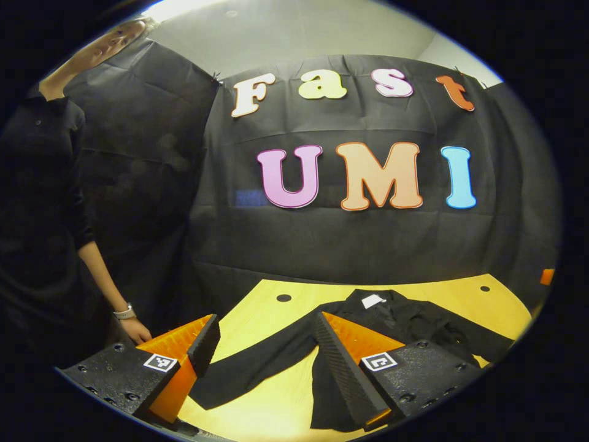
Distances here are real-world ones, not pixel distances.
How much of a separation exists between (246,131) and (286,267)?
0.80 m

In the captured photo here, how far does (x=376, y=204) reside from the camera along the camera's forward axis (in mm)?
736

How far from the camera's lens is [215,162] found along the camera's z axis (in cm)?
96.0

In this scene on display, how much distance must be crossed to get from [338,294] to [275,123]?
895 millimetres

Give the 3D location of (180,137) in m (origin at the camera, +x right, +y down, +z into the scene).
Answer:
(-0.552, -0.478, 0.759)

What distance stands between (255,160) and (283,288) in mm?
672

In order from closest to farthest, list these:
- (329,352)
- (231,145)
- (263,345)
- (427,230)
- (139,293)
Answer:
(329,352) < (263,345) < (139,293) < (427,230) < (231,145)

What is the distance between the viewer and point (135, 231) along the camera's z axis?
54.7 cm

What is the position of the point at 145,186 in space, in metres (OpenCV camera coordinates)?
(-0.586, -0.163, 0.596)

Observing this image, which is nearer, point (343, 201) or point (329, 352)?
point (329, 352)

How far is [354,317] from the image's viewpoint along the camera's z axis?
1.590 feet

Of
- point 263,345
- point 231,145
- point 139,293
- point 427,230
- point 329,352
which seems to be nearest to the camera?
point 329,352

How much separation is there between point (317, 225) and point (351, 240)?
0.16 meters

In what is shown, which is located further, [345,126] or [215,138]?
[215,138]

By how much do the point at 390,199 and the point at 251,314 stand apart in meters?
0.69

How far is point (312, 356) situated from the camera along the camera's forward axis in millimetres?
350

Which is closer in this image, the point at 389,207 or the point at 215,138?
the point at 389,207

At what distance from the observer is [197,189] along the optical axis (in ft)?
3.06

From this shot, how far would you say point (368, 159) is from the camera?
2.350 feet

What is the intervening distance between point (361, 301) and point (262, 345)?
348 millimetres

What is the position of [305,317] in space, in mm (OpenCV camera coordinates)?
(39, 312, 492)

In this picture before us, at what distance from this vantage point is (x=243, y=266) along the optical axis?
934mm

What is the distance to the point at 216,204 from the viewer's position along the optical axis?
94.5cm
